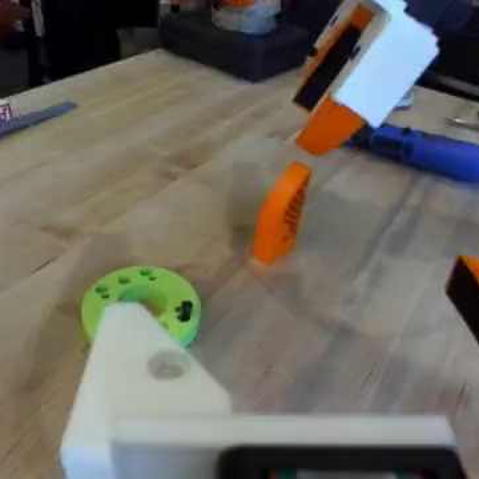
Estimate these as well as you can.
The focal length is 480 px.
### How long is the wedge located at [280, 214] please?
Around 94 mm

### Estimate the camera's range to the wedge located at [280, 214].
Around 417 mm

